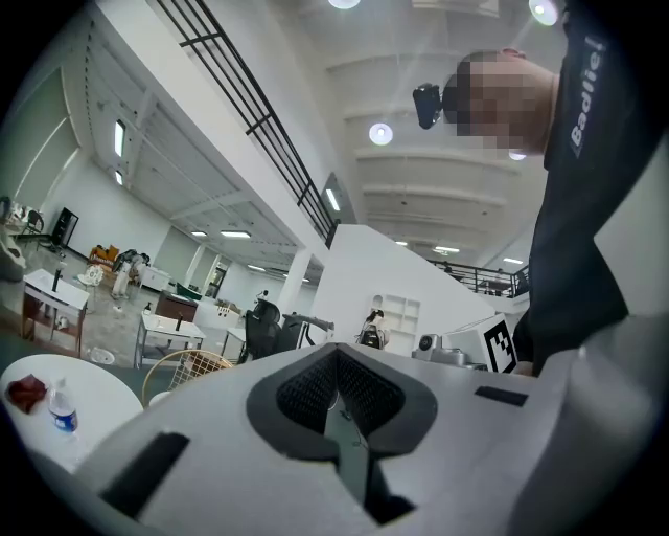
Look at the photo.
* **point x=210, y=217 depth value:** 3.5 m.
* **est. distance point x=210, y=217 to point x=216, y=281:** 3.7 m.
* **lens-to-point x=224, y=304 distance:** 5.8 m.
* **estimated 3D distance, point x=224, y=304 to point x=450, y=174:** 9.4 m.
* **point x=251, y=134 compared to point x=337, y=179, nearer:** Point x=251, y=134.
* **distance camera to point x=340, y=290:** 3.5 m.
